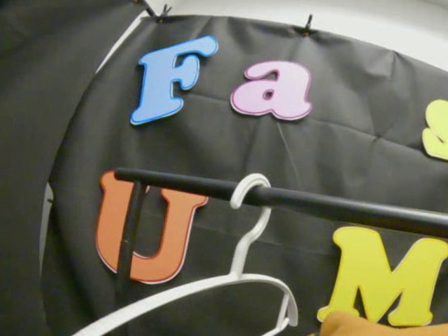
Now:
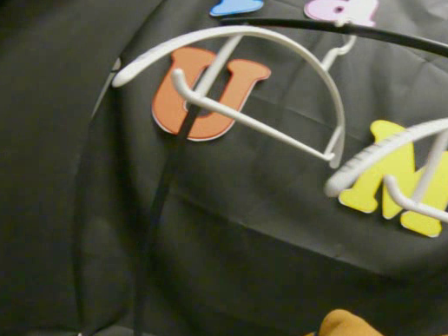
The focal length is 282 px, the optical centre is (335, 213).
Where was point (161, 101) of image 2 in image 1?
[103, 239]
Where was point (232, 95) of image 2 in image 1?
[174, 229]
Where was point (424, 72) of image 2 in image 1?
[378, 152]
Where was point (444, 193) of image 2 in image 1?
[427, 282]
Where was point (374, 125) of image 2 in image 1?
[337, 234]
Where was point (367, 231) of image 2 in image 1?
out of view
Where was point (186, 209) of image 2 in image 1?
out of view
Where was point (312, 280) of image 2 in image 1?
out of view
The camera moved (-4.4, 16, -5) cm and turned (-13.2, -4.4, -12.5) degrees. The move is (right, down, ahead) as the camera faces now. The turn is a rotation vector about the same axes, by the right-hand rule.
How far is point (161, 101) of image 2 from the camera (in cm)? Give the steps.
Match in image 1: (103, 239)
Lens distortion: too large to triangulate
Estimated depth ≈ 57.0 cm
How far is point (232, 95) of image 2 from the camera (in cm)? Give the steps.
Match in image 1: (174, 229)
Lens distortion: too large to triangulate
Estimated depth ≈ 59.3 cm
